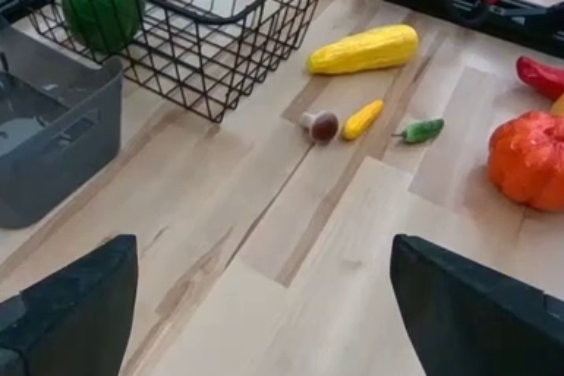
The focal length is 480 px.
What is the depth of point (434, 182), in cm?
40.1
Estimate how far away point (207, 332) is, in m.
0.303
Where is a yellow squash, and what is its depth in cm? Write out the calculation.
Location: (384, 47)
Edges: (310, 57), (416, 42)
Apparent size = sqrt((416 - 310)**2 + (57 - 42)**2) = 107 px
Real size ~ 11.3 cm
Distance = focal length * real size / apparent size = 480 * 11.3 / 107 = 50.7 cm
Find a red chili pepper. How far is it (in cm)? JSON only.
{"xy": [550, 79], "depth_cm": 47.1}
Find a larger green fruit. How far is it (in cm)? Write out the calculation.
Location: (100, 6)
Edges: (62, 7), (141, 7)
Apparent size = 141 - 62 = 79 px
Real size ~ 7.5 cm
Distance = focal length * real size / apparent size = 480 * 7.5 / 79 = 45.6 cm
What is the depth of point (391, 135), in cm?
43.8
